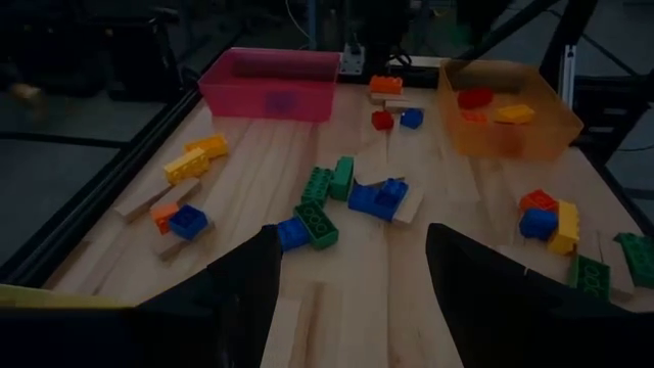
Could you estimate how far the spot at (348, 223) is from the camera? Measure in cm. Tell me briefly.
The spot at (348, 223) is at a depth of 44.2cm.
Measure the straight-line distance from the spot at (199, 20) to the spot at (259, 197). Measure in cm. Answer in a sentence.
The 3D distance between the spot at (199, 20) and the spot at (259, 197) comes to 393.1cm.
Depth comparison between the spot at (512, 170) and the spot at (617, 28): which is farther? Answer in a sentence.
Seen from the camera, of the spot at (512, 170) and the spot at (617, 28) the further one is the spot at (617, 28).
